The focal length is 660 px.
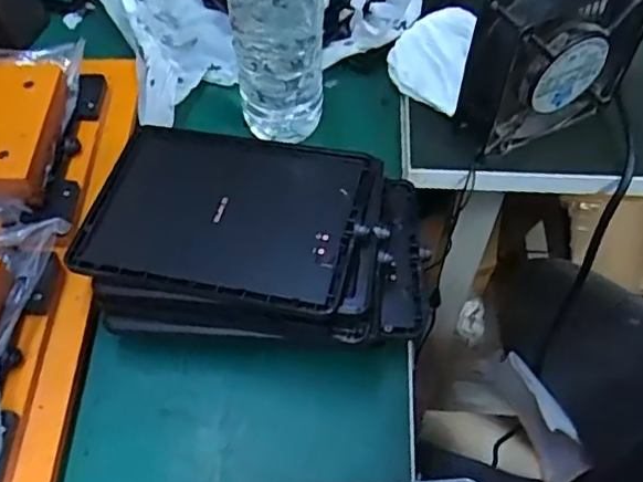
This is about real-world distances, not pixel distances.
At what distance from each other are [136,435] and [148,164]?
16.7cm

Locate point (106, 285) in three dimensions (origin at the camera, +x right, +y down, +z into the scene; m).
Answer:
(-0.125, 0.026, 0.381)

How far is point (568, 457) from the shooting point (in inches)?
24.78

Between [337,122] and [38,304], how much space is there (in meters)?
0.274

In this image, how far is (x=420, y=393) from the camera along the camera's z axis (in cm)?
103.8

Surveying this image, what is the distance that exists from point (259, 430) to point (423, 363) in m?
0.669

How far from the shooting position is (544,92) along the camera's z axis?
44.2 centimetres

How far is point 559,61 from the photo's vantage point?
1.379 feet

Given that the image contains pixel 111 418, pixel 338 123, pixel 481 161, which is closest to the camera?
pixel 111 418

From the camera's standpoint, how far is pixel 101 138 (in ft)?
1.579

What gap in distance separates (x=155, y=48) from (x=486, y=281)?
845mm

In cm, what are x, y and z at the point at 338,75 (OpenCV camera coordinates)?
(1.4, -13.7, 54.8)

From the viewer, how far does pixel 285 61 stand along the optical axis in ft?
1.472

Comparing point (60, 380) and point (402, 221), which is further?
point (402, 221)

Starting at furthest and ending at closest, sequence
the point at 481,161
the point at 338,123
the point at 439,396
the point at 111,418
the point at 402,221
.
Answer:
1. the point at 439,396
2. the point at 338,123
3. the point at 481,161
4. the point at 402,221
5. the point at 111,418

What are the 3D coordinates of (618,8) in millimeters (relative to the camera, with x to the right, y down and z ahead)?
(185, -145, 417)

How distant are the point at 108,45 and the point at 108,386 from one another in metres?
0.306

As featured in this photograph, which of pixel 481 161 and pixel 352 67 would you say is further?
pixel 352 67

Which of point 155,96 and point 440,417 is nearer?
point 155,96

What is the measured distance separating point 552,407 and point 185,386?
0.386 meters

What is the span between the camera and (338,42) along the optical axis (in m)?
0.544

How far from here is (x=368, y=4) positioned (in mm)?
558

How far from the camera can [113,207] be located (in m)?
0.399
